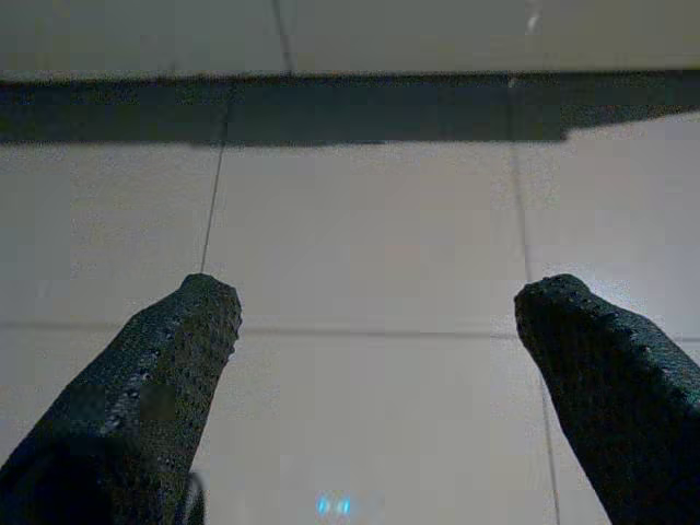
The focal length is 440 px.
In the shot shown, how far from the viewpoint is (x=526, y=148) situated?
31.47 inches

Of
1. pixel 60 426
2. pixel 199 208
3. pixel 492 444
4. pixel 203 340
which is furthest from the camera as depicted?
pixel 199 208

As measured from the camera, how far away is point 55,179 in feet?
2.835

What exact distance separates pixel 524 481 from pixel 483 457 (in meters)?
0.059

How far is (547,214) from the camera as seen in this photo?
0.752m

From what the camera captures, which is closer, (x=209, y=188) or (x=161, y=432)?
(x=161, y=432)

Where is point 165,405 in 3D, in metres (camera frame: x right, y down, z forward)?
(-0.028, 0.022, 0.066)

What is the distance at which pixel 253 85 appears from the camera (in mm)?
896

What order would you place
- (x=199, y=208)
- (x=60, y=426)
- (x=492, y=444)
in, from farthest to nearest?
(x=199, y=208) → (x=492, y=444) → (x=60, y=426)

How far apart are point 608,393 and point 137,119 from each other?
997 mm

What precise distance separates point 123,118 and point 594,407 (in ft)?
3.332

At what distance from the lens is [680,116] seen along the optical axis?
0.830 metres

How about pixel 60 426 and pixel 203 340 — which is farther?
pixel 203 340

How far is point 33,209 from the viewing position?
84.7 centimetres

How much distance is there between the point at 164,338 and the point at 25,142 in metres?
1.080

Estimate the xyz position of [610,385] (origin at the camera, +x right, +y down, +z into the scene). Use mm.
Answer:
(42, 21, 70)

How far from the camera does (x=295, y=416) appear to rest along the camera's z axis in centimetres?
65.0

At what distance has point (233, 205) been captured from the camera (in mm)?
805

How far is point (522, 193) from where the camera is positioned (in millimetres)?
769

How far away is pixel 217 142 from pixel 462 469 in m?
0.709

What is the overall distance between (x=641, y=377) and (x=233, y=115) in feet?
2.976

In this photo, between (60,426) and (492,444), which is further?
(492,444)

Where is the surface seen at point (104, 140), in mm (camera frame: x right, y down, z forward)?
(-496, -238, 885)
